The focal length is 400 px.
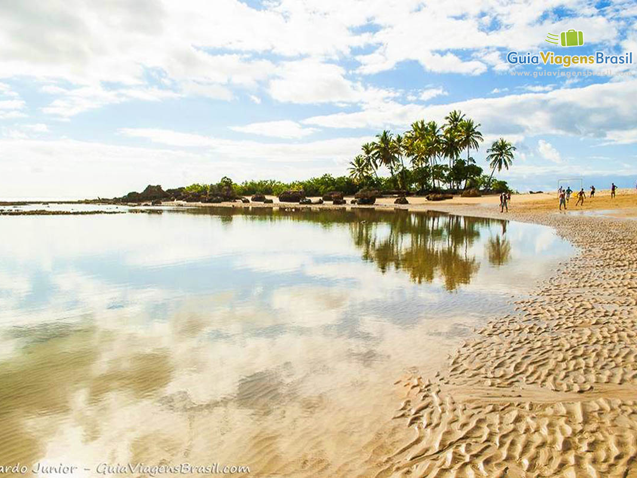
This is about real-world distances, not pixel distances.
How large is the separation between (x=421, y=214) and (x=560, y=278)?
44457 mm

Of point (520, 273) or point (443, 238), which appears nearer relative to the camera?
point (520, 273)

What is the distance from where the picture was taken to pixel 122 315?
12675 millimetres

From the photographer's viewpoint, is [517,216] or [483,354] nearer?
[483,354]

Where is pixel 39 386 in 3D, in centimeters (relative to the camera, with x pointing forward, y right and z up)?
(800, -564, -297)

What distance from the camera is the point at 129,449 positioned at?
5.95 meters

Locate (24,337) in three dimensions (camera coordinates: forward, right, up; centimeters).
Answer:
(1084, -803, -269)

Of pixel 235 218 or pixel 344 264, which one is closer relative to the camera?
pixel 344 264

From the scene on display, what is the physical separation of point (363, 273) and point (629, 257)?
40.9 ft

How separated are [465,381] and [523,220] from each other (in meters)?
42.7

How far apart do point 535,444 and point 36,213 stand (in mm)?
88358

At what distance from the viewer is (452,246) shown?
27.7 metres

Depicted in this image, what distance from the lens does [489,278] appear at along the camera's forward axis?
57.2ft

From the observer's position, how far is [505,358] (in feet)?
28.7

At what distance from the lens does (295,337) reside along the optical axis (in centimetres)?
1062

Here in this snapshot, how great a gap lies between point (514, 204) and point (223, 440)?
246 ft

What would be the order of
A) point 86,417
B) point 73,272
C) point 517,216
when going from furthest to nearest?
point 517,216 → point 73,272 → point 86,417

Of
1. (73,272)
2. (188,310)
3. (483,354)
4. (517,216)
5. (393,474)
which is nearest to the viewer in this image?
(393,474)

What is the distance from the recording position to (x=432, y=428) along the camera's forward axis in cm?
622

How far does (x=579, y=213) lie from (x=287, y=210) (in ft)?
153

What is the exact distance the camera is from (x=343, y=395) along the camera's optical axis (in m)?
7.53

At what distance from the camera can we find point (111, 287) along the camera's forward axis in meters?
16.7

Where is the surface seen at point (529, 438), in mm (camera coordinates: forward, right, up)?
(5805, 3025, -2872)
